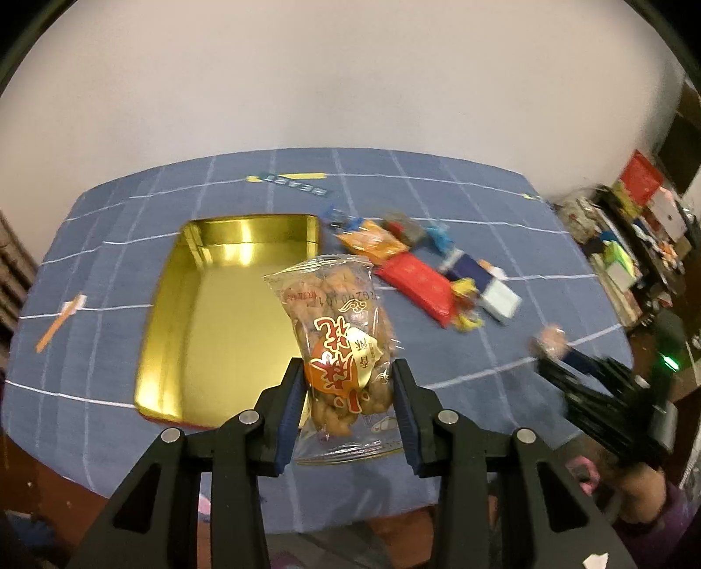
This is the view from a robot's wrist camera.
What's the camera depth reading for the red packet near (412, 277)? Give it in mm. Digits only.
321
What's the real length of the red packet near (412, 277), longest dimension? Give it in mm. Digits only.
105
